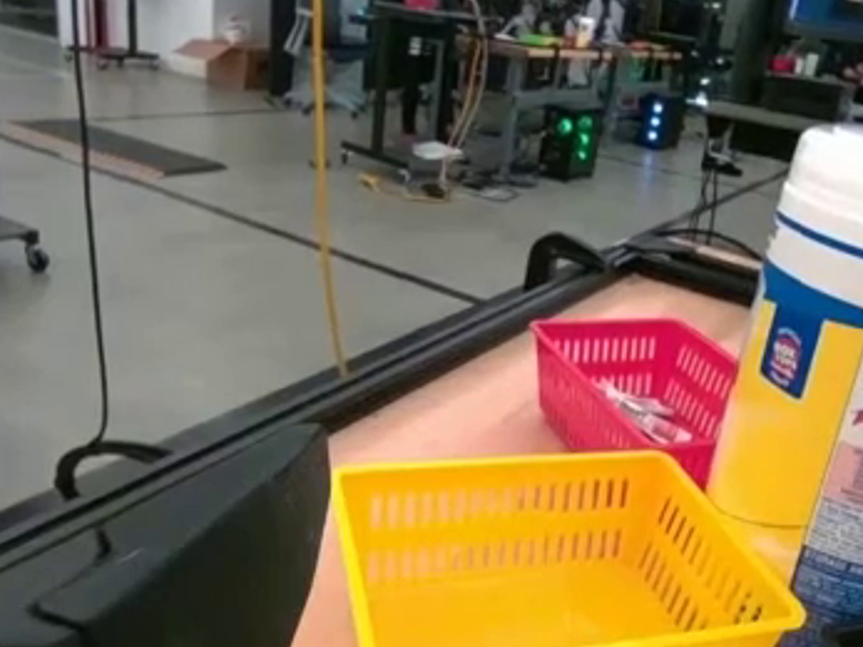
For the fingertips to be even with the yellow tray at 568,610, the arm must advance 179 millimetres.
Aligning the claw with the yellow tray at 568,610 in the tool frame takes 6 millimetres right and 181 millimetres down.
